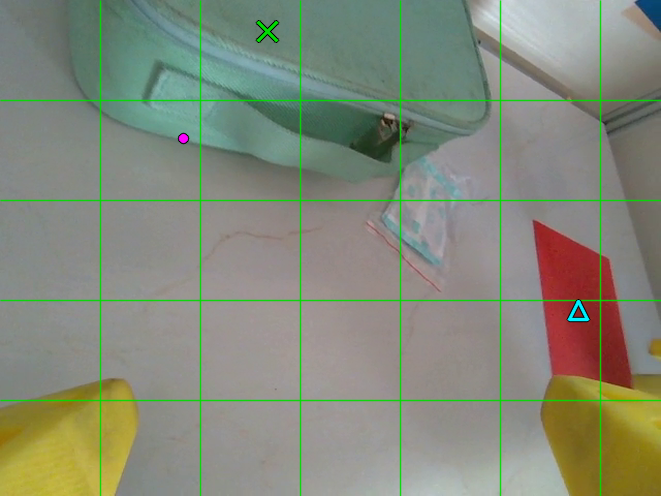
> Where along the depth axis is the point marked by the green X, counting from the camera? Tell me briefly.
18.7 cm or so.
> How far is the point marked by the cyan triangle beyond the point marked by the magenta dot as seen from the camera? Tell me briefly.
24.4 cm more distance.
